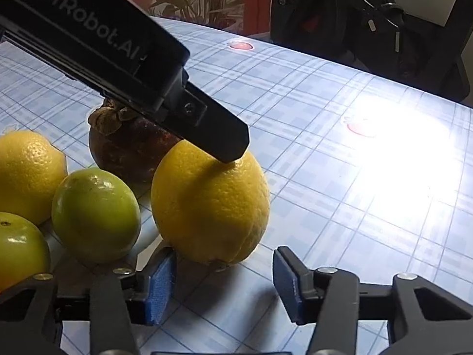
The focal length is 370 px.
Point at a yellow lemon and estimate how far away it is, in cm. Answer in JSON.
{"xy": [209, 207], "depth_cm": 12.9}
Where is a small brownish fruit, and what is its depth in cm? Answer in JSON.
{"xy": [128, 145], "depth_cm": 19.4}
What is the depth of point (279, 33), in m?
1.192
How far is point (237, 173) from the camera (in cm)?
13.5
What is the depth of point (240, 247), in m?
0.135
